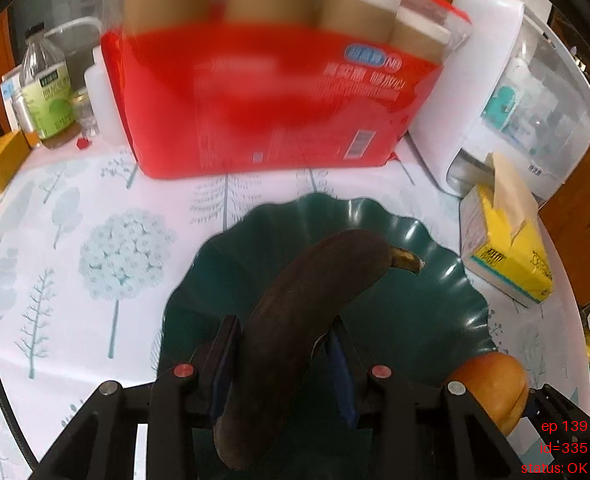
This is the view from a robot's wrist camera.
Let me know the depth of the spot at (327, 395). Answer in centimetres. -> Approx. 13.7 cm
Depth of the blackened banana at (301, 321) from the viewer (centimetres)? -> Approx. 10.0 cm
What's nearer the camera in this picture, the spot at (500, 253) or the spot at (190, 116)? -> The spot at (190, 116)
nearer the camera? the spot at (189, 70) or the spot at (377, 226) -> The spot at (189, 70)
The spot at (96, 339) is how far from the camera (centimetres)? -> Approx. 13.0 cm
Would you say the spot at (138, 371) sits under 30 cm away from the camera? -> Yes
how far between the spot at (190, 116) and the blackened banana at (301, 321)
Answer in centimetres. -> Approx. 16.1 cm
